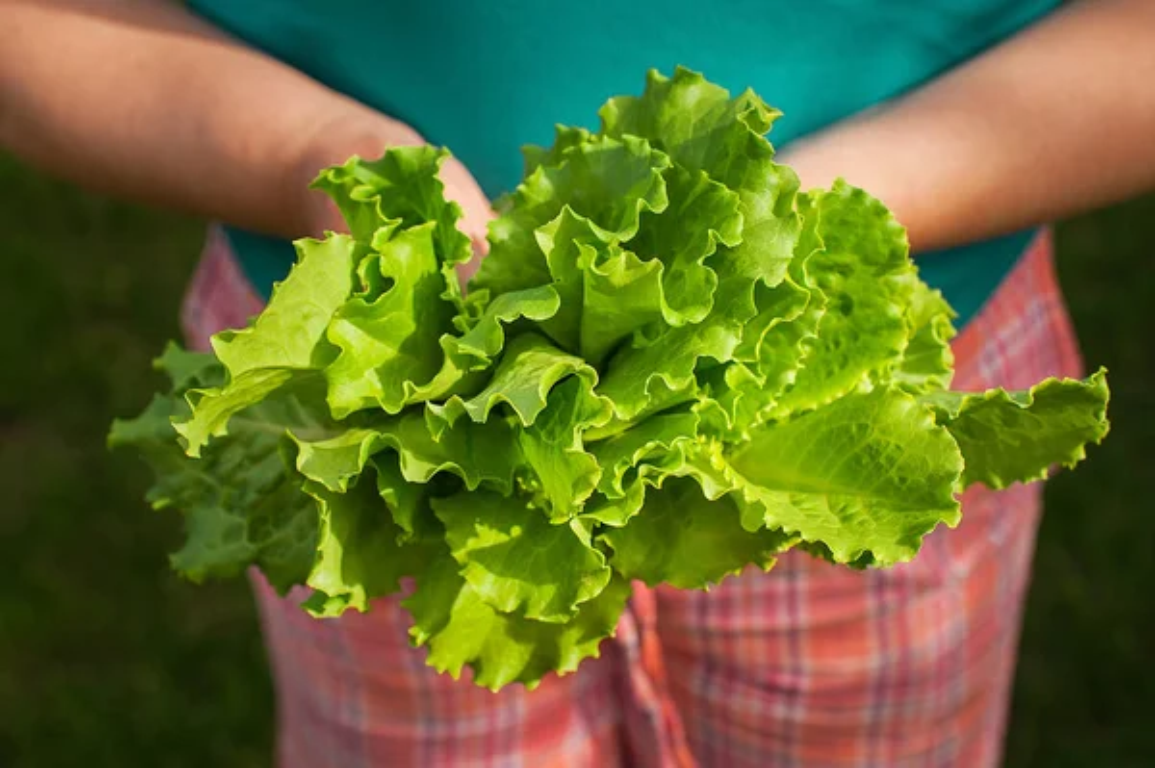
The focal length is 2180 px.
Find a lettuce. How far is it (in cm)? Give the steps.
Position in the image: (588, 393)
Edges: (110, 439), (1103, 378)
Size in pixels = √((1103 - 110)² + (439 - 378)²) = 995 px
Real size ≈ 34.0 cm
Distance from the camera = focal length · real size / size in pixels = 2180 · 34.0 / 995 = 74.5 cm
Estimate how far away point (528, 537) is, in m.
0.752
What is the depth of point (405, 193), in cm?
76.5
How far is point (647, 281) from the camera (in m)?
0.716
